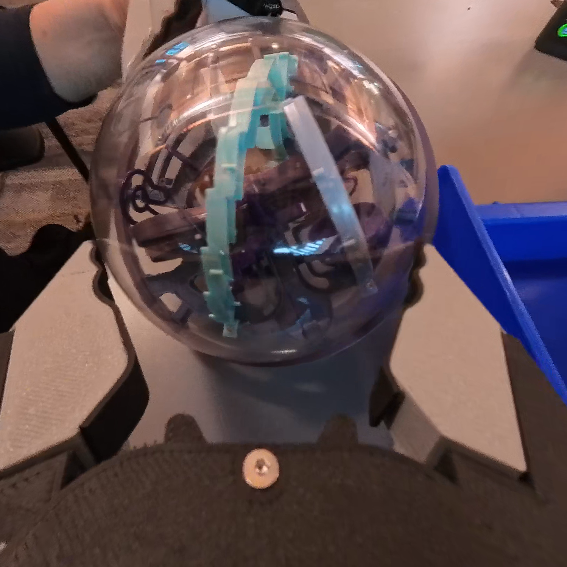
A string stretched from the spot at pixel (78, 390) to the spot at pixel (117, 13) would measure 32.1 cm.
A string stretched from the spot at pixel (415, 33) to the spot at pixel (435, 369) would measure 48.3 cm.
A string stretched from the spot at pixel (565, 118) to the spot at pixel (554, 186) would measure 10.6 cm.
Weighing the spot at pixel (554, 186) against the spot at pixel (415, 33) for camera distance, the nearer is the spot at pixel (554, 186).
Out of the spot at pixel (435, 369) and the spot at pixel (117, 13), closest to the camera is the spot at pixel (435, 369).
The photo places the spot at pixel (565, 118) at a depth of 32.7 cm.
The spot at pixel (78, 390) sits 6.4 cm from the camera.
